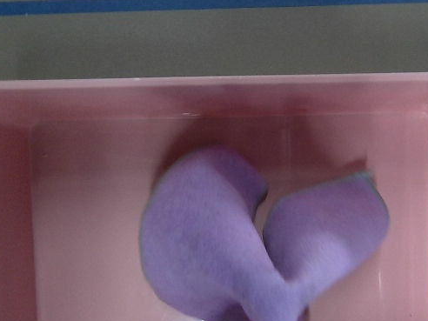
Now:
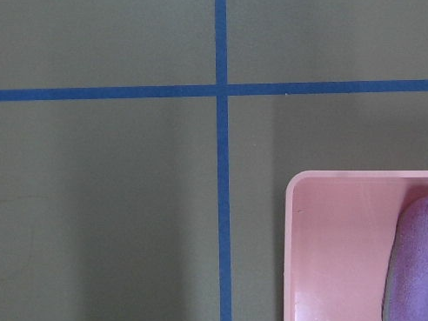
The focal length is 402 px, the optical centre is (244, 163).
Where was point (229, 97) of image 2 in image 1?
out of view
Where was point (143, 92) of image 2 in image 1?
out of view
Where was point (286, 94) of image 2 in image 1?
[27, 14]
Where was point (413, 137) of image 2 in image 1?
[183, 64]
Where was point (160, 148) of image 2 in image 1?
out of view
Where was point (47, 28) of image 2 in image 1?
out of view
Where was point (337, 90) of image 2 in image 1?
[88, 9]
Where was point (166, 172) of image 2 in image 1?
out of view
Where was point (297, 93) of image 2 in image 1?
[39, 13]
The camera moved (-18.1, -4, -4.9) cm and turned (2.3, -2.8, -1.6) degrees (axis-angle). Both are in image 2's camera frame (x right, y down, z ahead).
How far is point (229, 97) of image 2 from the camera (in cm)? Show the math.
In image 1: out of view, so can't triangulate
Depth: about 35.7 cm
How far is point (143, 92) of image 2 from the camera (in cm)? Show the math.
In image 1: out of view, so can't triangulate
Depth: about 35.7 cm
